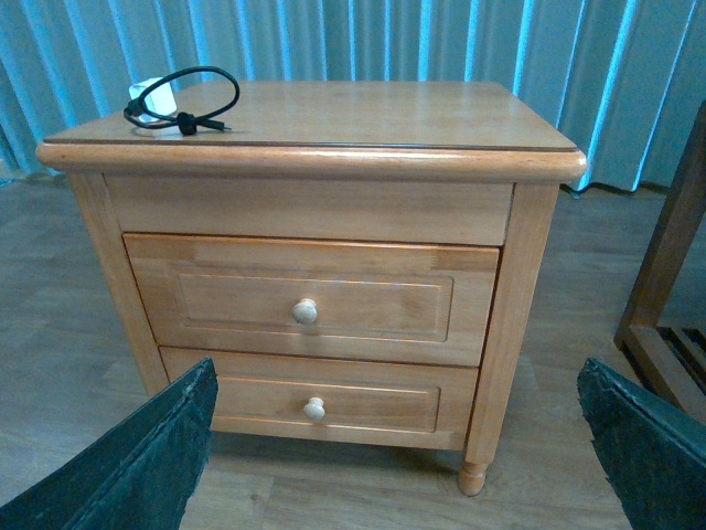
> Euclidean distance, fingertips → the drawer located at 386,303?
34.3 centimetres
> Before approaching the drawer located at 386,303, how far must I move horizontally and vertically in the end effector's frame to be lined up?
2.4 centimetres to the right and 18.0 centimetres down
